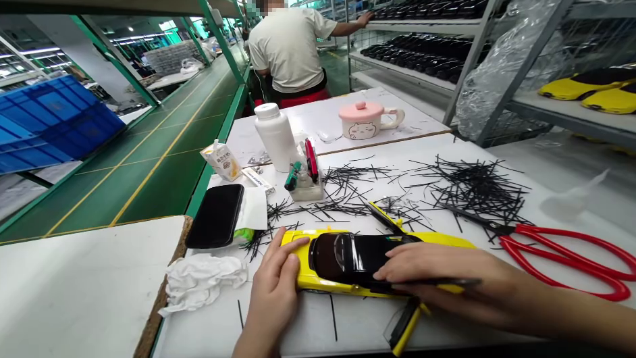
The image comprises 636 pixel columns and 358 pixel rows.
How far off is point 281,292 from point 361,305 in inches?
4.17

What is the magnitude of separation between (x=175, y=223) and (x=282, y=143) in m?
0.302

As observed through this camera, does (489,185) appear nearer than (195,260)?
No

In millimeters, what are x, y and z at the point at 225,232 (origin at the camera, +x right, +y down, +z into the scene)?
(-152, 117, 324)

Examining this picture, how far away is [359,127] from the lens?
0.555m

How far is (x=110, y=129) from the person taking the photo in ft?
3.133

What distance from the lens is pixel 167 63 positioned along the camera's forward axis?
237.2 centimetres

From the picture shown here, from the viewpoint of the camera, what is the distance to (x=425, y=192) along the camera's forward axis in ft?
1.288

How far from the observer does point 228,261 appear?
0.287 meters

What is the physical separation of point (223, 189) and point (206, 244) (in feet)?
0.488

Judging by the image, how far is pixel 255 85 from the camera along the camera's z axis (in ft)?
5.834

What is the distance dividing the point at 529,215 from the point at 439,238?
154 mm

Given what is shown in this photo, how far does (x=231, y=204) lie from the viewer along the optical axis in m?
0.374

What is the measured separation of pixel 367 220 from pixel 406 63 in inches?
61.75

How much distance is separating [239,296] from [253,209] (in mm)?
169

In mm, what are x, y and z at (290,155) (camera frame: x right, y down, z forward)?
(-60, -65, 453)

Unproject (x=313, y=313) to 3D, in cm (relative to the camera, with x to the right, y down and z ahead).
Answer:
(-0.6, 21.3, 24.8)

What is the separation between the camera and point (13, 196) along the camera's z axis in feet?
4.713

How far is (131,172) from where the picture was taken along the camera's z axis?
0.649 meters

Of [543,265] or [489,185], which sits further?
[489,185]
